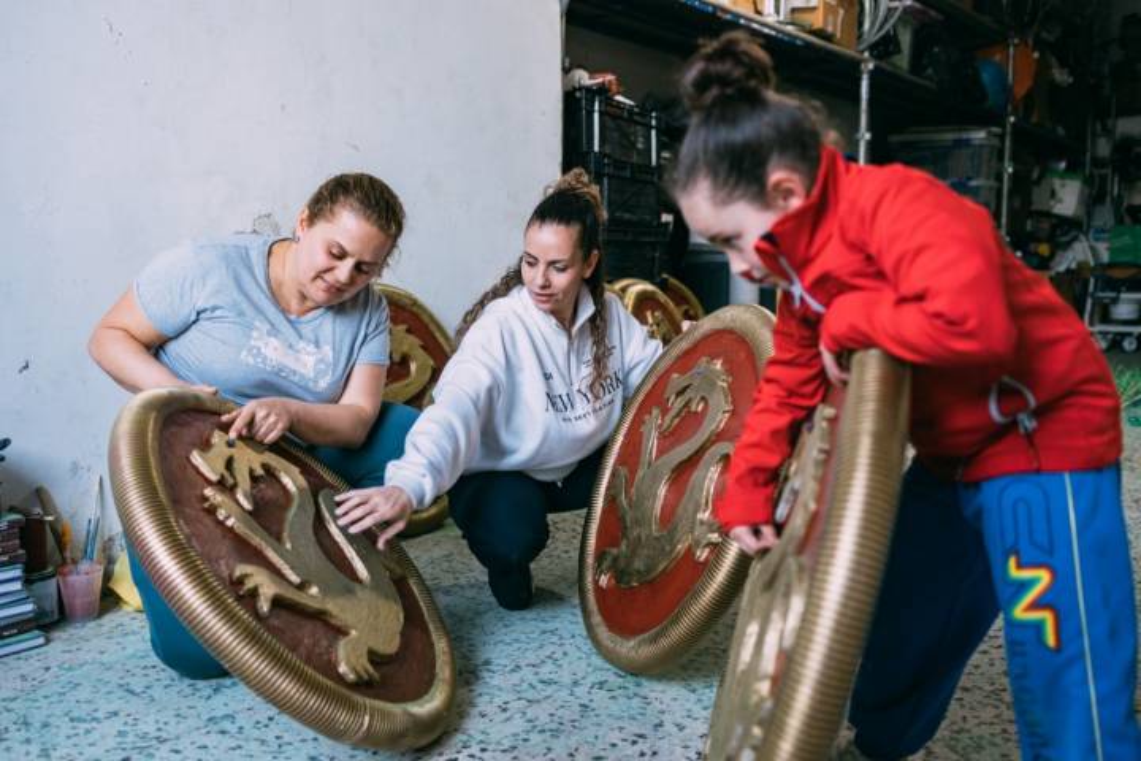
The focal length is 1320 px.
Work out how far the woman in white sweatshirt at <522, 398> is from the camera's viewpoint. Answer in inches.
109.9 inches
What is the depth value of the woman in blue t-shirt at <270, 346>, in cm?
260.2 centimeters
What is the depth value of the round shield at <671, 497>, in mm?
2527 millimeters
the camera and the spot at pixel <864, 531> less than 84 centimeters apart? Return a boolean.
false
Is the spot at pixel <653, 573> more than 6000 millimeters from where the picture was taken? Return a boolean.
false
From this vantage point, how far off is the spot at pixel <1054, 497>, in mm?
1820 millimeters
